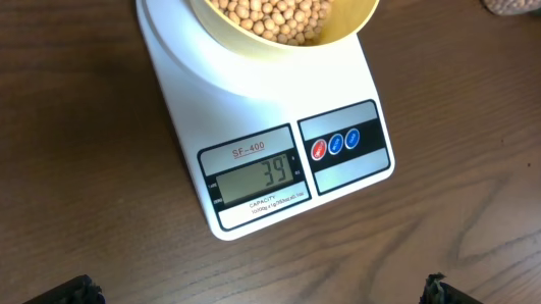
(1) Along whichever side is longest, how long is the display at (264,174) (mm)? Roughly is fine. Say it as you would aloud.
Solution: Fifty-one millimetres.
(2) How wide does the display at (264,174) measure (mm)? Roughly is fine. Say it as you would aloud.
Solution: Eighteen millimetres.
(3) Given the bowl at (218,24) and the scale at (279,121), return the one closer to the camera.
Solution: The bowl.
